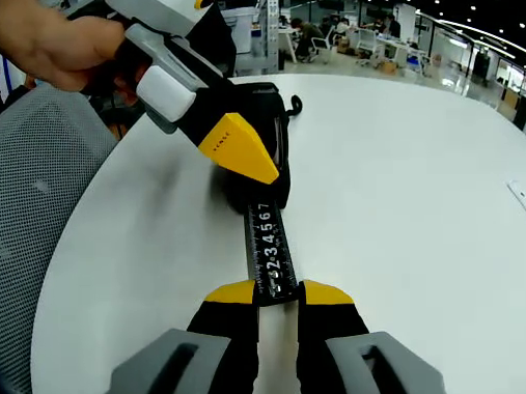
required jaw opening for the tape measure: 1 inch
